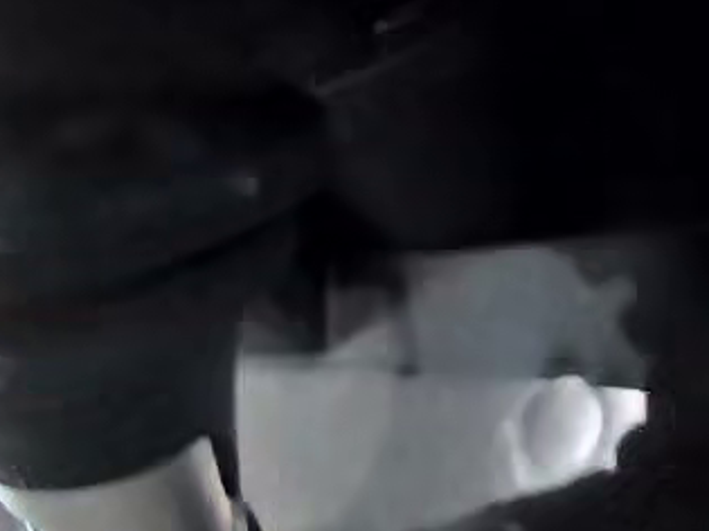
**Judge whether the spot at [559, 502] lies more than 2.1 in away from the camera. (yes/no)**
yes

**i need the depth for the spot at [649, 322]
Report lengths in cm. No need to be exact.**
8

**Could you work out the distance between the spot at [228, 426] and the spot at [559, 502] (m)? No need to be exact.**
0.04

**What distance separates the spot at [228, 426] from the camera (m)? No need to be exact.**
0.09

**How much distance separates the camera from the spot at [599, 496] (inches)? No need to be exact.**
3

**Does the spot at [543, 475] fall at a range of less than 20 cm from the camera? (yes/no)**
yes

